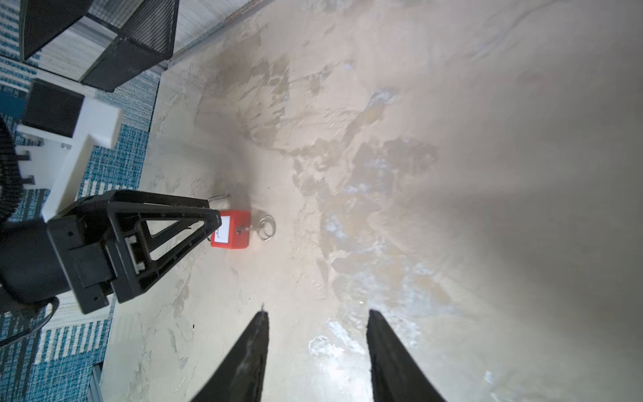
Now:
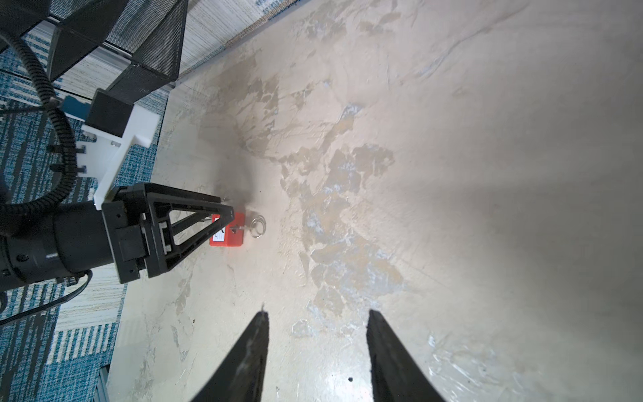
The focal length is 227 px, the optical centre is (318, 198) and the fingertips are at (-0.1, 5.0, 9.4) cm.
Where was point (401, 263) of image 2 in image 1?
[448, 281]
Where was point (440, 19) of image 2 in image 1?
out of view
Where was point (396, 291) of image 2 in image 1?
[440, 314]
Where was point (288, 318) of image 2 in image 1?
[304, 333]
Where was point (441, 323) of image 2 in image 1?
[501, 357]
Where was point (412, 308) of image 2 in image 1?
[463, 335]
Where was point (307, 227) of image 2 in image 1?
[326, 231]
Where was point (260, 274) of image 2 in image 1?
[270, 281]
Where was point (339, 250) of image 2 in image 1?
[367, 261]
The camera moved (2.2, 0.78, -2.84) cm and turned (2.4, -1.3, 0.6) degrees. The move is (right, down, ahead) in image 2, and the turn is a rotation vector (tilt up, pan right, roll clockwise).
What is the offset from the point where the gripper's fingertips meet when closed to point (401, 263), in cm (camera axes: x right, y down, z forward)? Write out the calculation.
Same point in image 1: (448, 281)
Lens distortion: small
Corrected for the turn = (448, 281) rotated by (-2.4, 1.3, -0.6) degrees = (458, 292)
Disparity in x = 458 - 401 = 57 px
Pixels from centre = 458 - 318 = 140 px
Depth = (focal length * move right - pixels from centre * move ahead) / disparity = (227 * 2.2 - 140 * (-2.84)) / 57 = (499.4 - (-397.6)) / 57 = 897 / 57 = 15.7 cm
Right of the camera: about 5.8 cm
Down from the camera: about 4.3 cm
From the fingertips = (right, down, depth) - fingertips = (5.8, 4.3, 15.7) - (-0.1, 5.0, 9.4) = (5.9, -0.7, 6.3) cm
Would closing now pinch that exact spot? no
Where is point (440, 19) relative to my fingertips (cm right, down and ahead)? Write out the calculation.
Same point in image 1: out of view, so can't triangulate
Depth by eye: about 16.8 cm
Right of the camera: about 9.1 cm
Down from the camera: about -12.5 cm
From the fingertips = (right, down, depth) - fingertips = (9.1, -12.5, 16.8) - (-0.1, 5.0, 9.4) = (9.2, -17.5, 7.4) cm
Would closing now pinch that exact spot? no
